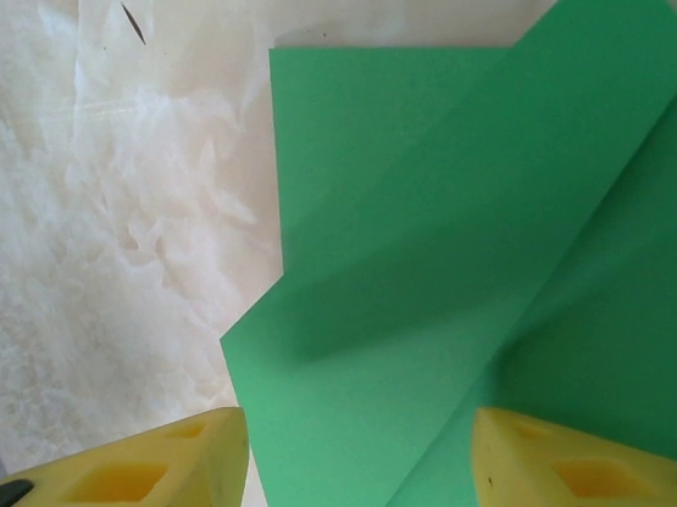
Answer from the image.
distance from camera to the spot at (615, 401)? No need to be exact. 80 mm.
distance from camera to the spot at (528, 344)? No need to be exact. 87 mm.
distance from camera to the spot at (308, 384)? No need to be exact. 126 mm.
distance from camera to the spot at (129, 290)? No need to be exact. 190 mm.
distance from camera to the spot at (189, 332)? No need to be exact. 170 mm.
